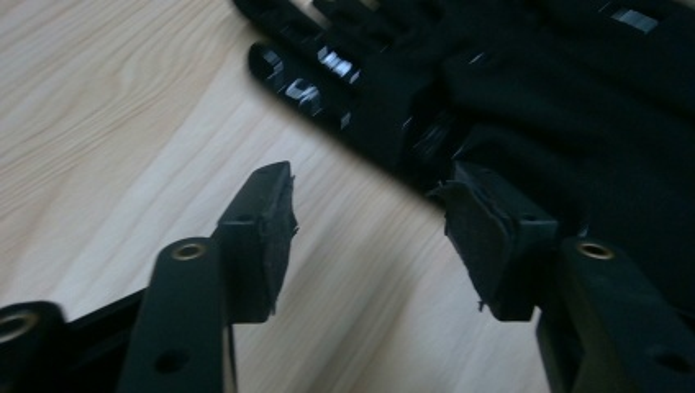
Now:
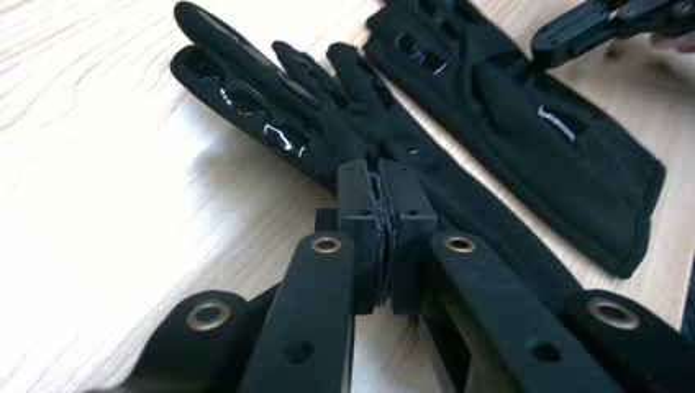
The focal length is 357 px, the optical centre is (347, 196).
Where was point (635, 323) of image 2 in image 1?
on the gripper
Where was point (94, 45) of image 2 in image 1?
[127, 37]
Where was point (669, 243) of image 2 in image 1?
out of view
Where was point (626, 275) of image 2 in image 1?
out of view
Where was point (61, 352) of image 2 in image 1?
hidden
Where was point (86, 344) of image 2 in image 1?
hidden
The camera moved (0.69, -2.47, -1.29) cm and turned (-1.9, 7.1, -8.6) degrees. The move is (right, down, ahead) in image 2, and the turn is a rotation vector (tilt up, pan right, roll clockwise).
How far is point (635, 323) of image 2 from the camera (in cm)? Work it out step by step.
Match in image 1: it moves with the camera, so can't triangulate
Depth by eye ~ 5.5 cm
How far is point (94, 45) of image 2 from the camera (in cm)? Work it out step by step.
Match in image 1: (127, 37)
Lens distortion: small
Corrected for the turn = (127, 37) rotated by (1.9, -7.1, 8.6) degrees = (87, -30)
Disparity in y = -30 - 45 = -75 px
Pixels from centre = -30 - 196 = -226 px
Depth = (focal length * move down - pixels from centre * move ahead) / disparity = (357 * (-2.47) - (-226) * (-1.29)) / (-75) = (-881.79 - 291.54) / (-75) = -1173.33 / (-75) = 15.6 cm
